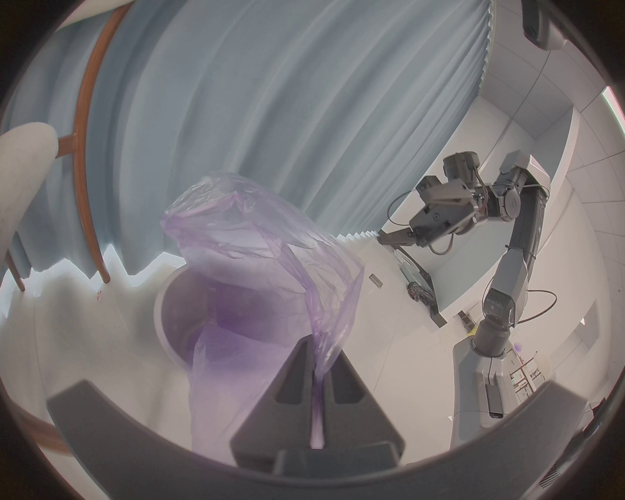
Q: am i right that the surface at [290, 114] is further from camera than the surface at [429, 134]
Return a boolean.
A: false
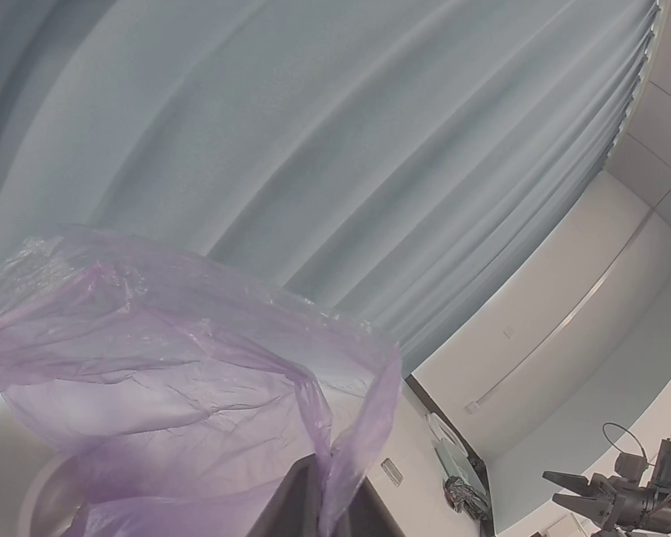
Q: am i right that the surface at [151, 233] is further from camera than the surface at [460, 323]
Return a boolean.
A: false
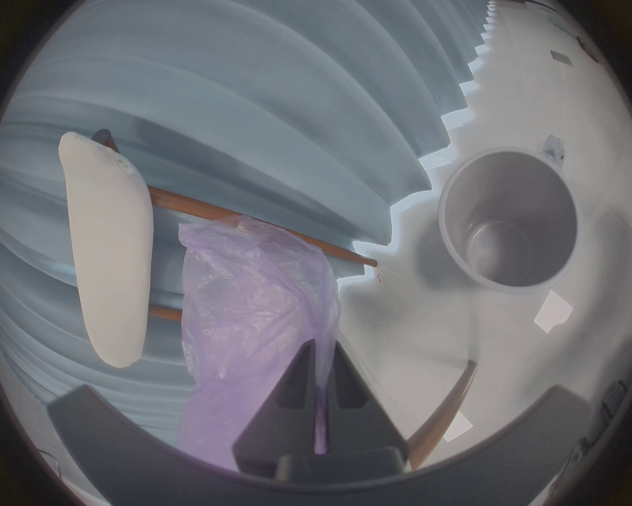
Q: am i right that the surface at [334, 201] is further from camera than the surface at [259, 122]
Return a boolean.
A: true
